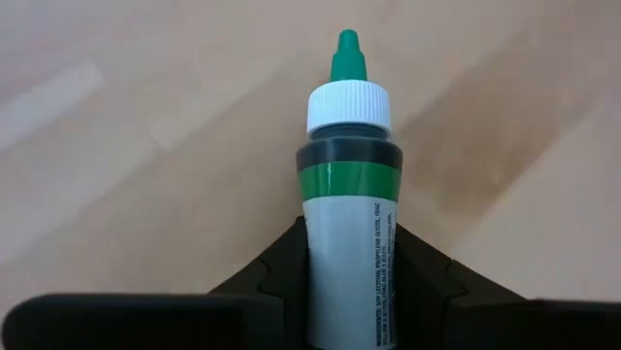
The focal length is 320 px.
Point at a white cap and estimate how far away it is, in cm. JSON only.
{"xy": [345, 101], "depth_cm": 8.4}
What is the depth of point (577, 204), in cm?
11.3
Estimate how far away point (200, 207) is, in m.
0.098
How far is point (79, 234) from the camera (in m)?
0.093
